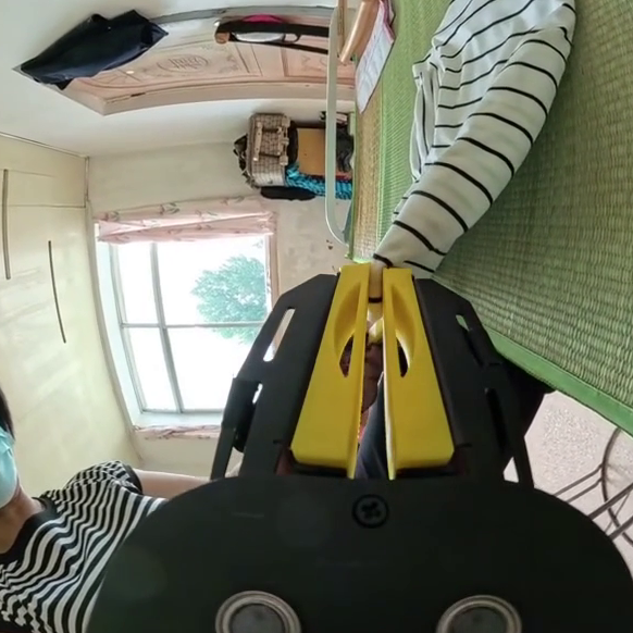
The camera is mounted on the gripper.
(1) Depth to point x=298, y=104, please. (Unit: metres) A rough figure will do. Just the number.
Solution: 2.30
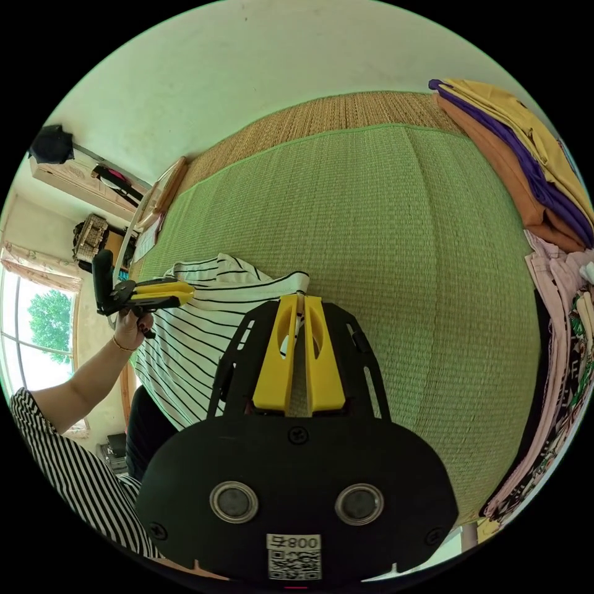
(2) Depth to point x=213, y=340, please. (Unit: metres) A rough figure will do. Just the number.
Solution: 0.35
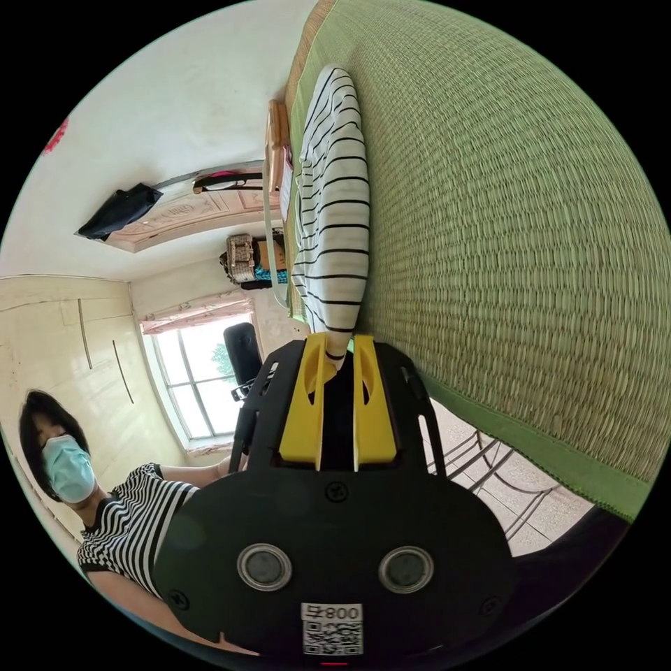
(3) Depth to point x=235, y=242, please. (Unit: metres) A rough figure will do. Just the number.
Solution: 2.37
